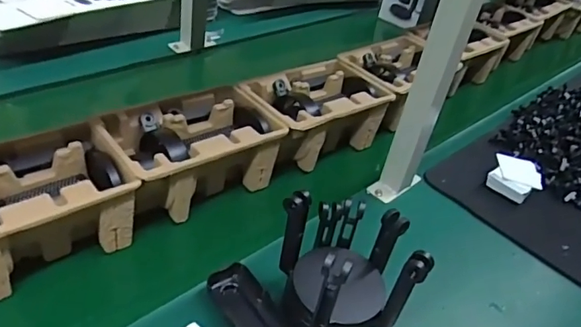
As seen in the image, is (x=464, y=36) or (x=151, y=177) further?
(x=464, y=36)

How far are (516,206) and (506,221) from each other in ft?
0.134

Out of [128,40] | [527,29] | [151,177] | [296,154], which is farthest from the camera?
[527,29]

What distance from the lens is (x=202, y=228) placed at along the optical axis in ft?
2.351

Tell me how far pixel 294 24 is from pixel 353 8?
180 mm

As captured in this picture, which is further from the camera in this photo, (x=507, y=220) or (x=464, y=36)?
(x=507, y=220)

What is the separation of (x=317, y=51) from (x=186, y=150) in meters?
0.864

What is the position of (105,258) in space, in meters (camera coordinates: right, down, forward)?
(-0.235, 0.120, 0.629)

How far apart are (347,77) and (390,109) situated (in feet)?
0.300

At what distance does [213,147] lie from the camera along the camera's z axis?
62.6 centimetres

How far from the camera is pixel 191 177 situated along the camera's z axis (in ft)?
2.030

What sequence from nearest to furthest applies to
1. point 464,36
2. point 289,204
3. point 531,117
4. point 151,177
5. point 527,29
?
1. point 289,204
2. point 151,177
3. point 464,36
4. point 531,117
5. point 527,29

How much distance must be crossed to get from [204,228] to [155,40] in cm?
52.1

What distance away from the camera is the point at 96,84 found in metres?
1.118

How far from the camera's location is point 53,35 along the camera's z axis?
0.978 metres

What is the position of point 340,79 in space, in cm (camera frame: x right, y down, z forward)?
(8.6, -14.5, 85.4)

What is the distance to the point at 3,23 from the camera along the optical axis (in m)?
0.890

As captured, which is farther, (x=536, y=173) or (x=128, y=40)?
(x=128, y=40)

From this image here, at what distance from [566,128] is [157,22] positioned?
0.858 meters

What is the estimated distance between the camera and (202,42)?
106.0cm

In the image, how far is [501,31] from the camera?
1140 millimetres

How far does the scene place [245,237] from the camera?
0.746m

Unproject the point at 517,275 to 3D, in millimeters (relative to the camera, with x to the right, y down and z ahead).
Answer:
(311, 153, 681)
